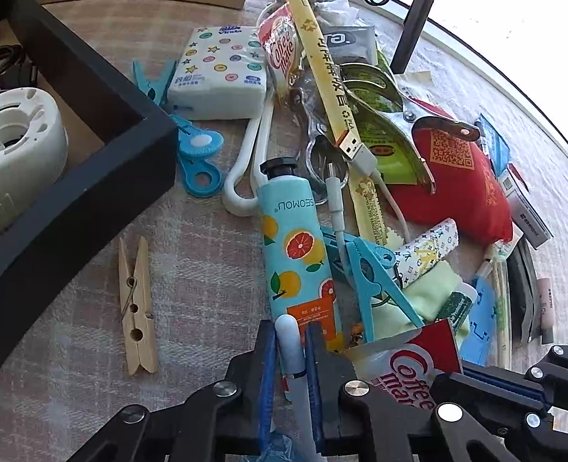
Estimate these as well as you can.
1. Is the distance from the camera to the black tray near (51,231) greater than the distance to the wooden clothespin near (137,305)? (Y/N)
N.
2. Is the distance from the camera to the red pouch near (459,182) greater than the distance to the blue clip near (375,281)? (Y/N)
Y.
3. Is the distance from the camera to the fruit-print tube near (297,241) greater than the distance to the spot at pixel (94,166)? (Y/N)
Y.
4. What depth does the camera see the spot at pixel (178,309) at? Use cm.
12.8
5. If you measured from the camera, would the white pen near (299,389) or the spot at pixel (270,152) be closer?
white pen near (299,389)
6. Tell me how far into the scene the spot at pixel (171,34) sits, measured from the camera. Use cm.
19.1
